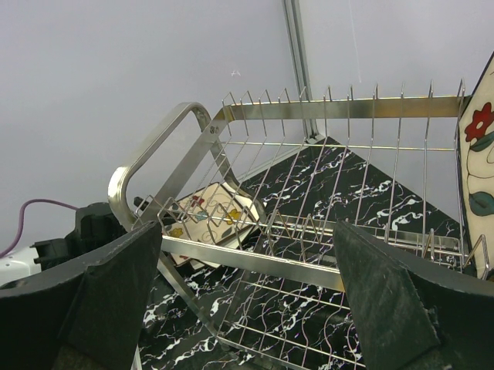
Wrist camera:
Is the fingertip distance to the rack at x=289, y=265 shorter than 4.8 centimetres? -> No.
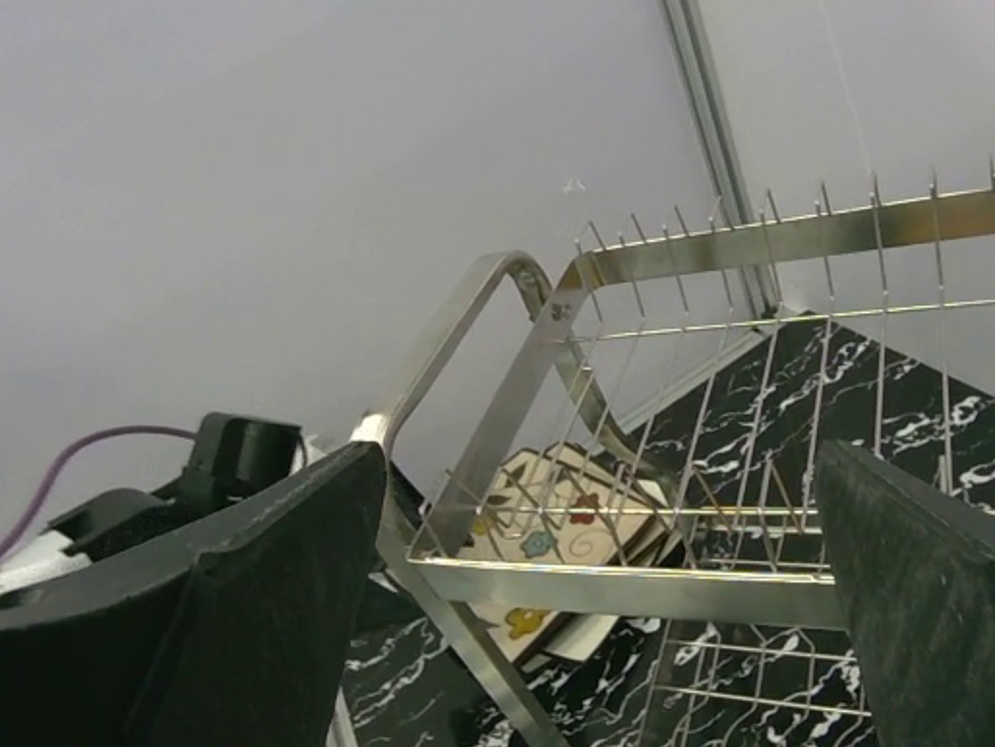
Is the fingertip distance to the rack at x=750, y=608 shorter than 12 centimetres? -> No.
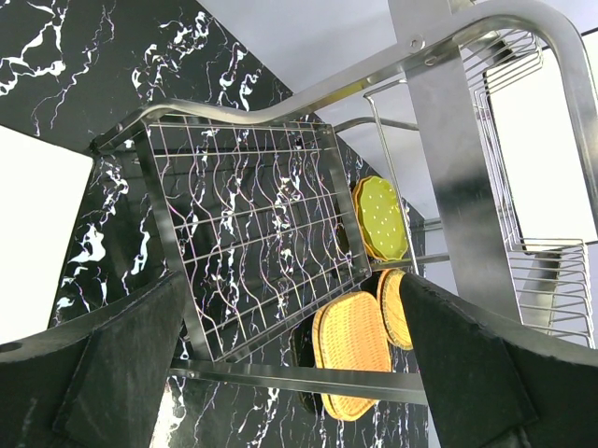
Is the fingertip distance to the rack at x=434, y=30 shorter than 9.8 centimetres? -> No.
